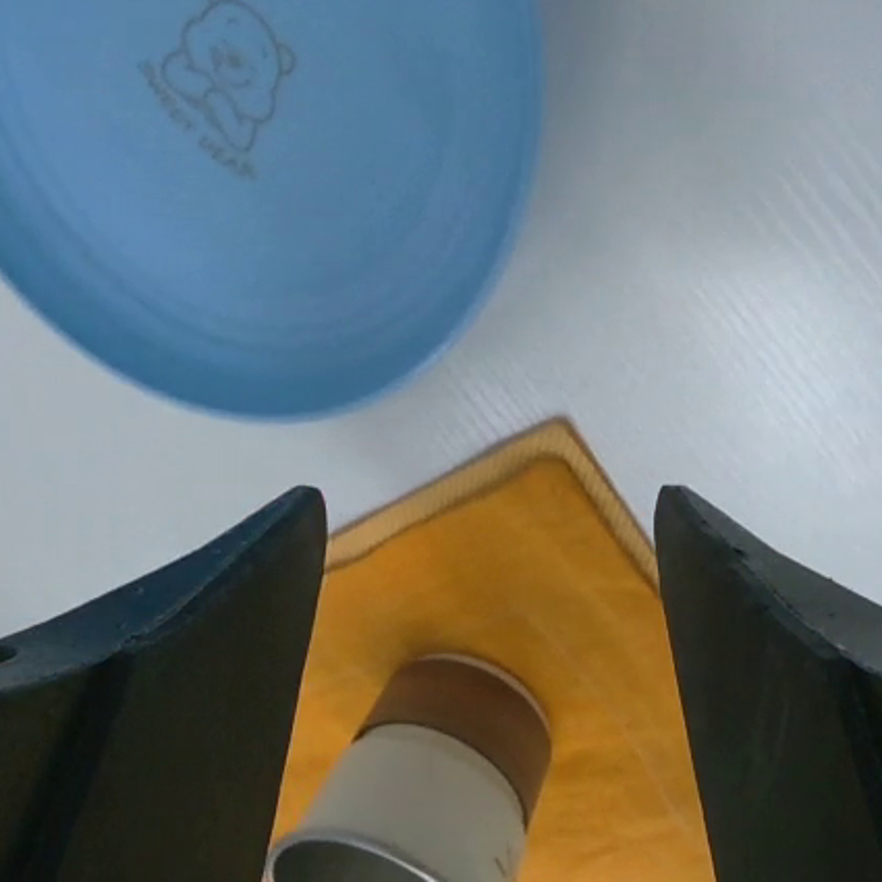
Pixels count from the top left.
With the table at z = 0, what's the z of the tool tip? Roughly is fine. 90mm
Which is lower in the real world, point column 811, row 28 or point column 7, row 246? point column 811, row 28
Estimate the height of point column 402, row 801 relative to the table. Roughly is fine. 66mm
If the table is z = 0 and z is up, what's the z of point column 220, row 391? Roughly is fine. 21mm
